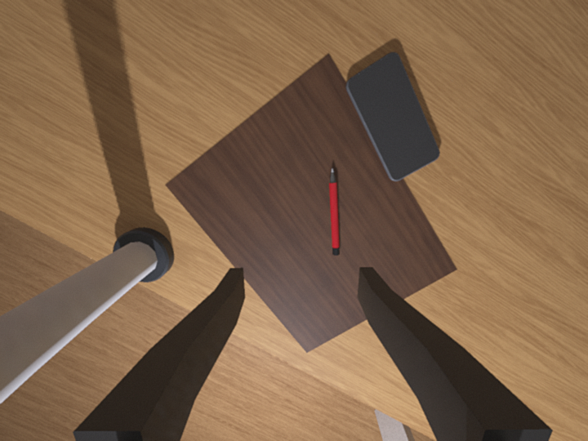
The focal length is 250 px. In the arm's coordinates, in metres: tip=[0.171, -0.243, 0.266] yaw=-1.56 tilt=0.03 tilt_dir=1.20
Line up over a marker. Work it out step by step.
Marker: pixel (334, 214)
Spot straight below the gripper: (301, 199)
Error right in the image ≈ 0.050 m
Error up in the image ≈ -0.021 m
Image right, in the arm's axes = (cos(yaw), sin(yaw)) = (cos(-1.56), sin(-1.56)) = (0.011, -1.000)
Image up, in the arm's axes = (-sin(yaw), cos(yaw)) = (1.000, 0.011)
Move = error right * image right + error up * image up = 0.050 * (0.011, -1.000) + (-0.021) * (1.000, 0.011) = (-0.020, -0.050) m
Target = tip + move = (0.171, -0.243) + (-0.020, -0.050) = (0.151, -0.293) m
Distance to move = sqrt((-0.020)^2 + (-0.050)^2) = 0.054 m
Lined up before the move (within 0.02 m)? 0.054 >= 0.02, so no
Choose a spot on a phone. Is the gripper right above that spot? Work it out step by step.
Phone: pixel (393, 117)
Spot straight below the gripper: (301, 199)
Error right in the image ≈ 0.124 m
Error up in the image ≈ 0.116 m
Image right, in the arm's axes = (cos(yaw), sin(yaw)) = (cos(-1.56), sin(-1.56)) = (0.011, -1.000)
Image up, in the arm's axes = (-sin(yaw), cos(yaw)) = (1.000, 0.011)
Move = error right * image right + error up * image up = 0.124 * (0.011, -1.000) + 0.116 * (1.000, 0.011) = (0.117, -0.123) m
Target = tip + move = (0.171, -0.243) + (0.117, -0.123) = (0.288, -0.366) m
Distance to move = sqrt(0.117^2 + (-0.123)^2) = 0.170 m
Lined up (within 0.02 m)? 0.170 >= 0.02, so no
